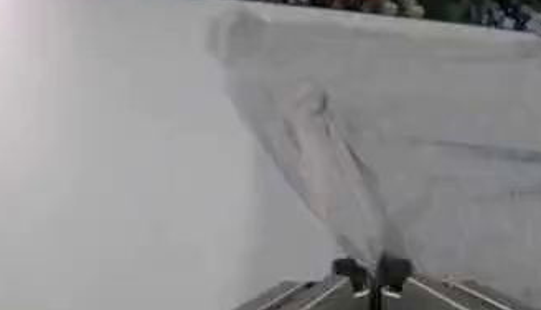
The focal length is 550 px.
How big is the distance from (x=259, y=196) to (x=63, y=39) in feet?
0.684

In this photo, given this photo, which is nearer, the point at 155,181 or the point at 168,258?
the point at 168,258

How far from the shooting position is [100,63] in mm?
363

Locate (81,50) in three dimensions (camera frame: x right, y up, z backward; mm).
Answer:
(-124, 70, -376)

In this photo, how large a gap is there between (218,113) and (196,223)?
0.100 m

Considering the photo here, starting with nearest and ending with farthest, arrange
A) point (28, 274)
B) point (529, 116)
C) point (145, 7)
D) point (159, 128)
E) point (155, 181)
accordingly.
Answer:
point (28, 274), point (155, 181), point (159, 128), point (529, 116), point (145, 7)

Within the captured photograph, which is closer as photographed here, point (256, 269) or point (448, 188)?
point (256, 269)

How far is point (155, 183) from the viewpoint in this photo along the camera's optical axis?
10.37 inches

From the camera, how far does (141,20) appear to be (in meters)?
0.430

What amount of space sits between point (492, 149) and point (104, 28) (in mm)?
285

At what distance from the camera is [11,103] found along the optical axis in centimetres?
31.0

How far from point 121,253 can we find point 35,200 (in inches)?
1.97

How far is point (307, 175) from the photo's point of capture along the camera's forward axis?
27.9cm

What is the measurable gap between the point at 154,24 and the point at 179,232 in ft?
0.787

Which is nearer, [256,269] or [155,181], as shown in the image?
[256,269]

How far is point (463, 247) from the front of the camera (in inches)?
9.48

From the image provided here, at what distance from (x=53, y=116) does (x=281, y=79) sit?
14.0 cm

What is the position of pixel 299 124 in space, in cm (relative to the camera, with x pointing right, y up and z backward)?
(1.7, 1.8, -31.5)

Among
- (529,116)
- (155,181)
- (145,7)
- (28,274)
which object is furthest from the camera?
(145,7)

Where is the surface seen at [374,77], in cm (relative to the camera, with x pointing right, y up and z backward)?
(7.7, 5.7, -39.1)

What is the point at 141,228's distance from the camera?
23.8 cm

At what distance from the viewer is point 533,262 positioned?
0.773 feet

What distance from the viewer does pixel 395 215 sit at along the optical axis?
25.9cm
